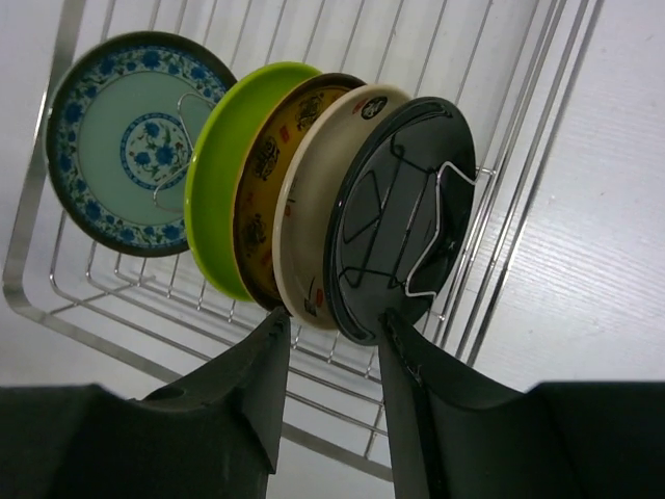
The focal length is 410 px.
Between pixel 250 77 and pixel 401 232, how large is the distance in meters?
0.113

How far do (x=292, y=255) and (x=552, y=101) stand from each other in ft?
0.733

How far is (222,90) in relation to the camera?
300 mm

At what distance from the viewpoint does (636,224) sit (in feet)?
0.919

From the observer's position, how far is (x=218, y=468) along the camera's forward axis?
2.37 inches

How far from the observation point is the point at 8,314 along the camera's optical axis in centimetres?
41.5

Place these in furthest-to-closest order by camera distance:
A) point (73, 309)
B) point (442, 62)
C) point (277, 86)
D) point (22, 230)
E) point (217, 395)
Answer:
point (73, 309) → point (442, 62) → point (22, 230) → point (277, 86) → point (217, 395)

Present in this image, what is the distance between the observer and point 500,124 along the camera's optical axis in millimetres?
299

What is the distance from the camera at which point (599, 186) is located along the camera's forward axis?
0.285 meters

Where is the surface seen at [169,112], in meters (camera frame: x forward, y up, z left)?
(0.280, 0.096, 0.116)

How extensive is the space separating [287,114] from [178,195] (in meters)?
0.138

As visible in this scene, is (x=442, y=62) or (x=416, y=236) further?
(x=442, y=62)

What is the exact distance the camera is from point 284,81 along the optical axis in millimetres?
222

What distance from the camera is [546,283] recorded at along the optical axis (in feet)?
0.968

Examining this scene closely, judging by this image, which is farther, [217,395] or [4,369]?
[4,369]

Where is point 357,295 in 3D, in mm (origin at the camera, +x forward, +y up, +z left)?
(217, -23, -11)

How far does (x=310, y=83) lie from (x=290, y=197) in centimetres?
6.3
